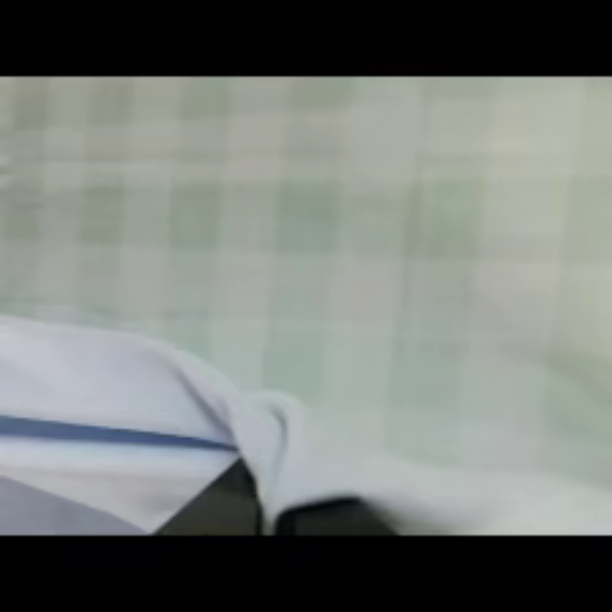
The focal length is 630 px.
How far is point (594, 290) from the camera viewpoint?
301 mm

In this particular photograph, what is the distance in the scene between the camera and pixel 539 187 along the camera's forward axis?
12.25 inches

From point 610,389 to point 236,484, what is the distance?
22.2 centimetres

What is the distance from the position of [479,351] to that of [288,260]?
0.406 ft

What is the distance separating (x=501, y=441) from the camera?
32.4 cm

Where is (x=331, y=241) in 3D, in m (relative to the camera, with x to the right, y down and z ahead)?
(0.039, -0.058, 0.366)

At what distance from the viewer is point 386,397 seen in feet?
1.16

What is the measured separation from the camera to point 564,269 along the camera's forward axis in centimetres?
30.7

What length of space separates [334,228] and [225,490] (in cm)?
23.9

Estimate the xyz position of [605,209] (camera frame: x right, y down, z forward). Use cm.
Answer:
(16.1, -6.2, 29.8)

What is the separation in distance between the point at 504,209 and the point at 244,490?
23.1 centimetres

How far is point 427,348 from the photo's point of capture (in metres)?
0.34

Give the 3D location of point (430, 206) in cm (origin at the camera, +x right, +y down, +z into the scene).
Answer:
(8.9, -7.2, 33.8)

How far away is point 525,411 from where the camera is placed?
1.042 feet

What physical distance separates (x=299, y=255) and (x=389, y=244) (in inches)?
2.21

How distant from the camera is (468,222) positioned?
1.076ft

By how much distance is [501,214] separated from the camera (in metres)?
0.32
